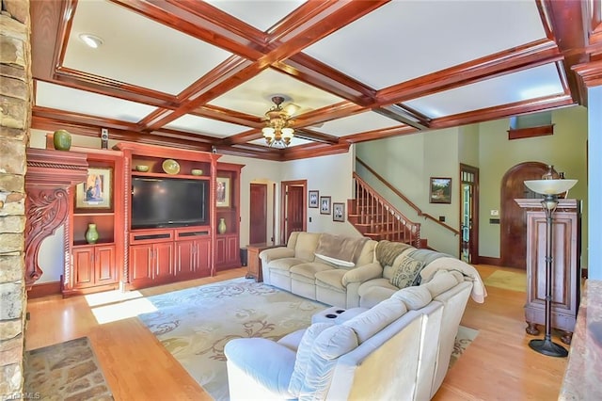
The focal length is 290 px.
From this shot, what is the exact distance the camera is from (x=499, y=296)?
470 cm

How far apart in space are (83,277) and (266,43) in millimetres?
4617

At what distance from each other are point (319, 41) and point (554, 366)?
3587 mm

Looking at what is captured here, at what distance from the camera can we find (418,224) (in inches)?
219

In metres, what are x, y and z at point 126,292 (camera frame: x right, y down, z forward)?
(-2.87, 1.51, 4.82)

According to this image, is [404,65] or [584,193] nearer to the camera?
[404,65]

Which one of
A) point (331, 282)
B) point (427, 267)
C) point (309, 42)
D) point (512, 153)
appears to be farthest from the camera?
point (512, 153)

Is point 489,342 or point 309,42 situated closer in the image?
point 309,42

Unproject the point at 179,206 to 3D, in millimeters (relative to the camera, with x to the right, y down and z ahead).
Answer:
(-2348, 118, 5645)

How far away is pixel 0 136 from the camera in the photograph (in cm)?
136

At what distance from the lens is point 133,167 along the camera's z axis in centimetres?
538

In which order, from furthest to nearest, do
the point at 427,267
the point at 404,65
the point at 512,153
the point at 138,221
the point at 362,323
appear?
the point at 512,153 → the point at 138,221 → the point at 427,267 → the point at 404,65 → the point at 362,323

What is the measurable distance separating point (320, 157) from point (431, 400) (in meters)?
5.33

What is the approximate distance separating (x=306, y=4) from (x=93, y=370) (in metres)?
3.43

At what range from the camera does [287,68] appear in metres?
2.67

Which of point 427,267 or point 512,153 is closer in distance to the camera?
point 427,267

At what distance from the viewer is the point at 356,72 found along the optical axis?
2.92 m

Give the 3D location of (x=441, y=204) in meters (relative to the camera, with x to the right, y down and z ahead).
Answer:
(3.28, 0.10, 6.82)

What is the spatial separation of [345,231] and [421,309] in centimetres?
451

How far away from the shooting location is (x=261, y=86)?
3.28m

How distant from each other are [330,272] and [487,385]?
88.9 inches

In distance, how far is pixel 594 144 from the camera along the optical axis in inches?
102

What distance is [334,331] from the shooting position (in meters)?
1.44
